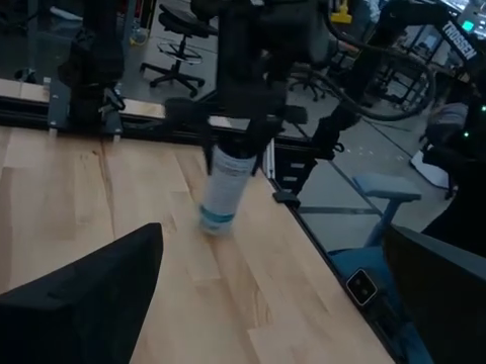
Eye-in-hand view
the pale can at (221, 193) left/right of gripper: Left.
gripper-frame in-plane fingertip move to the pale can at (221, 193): Left 2.2 inches; down 4.6 inches.
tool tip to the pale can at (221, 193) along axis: 13.4 inches.
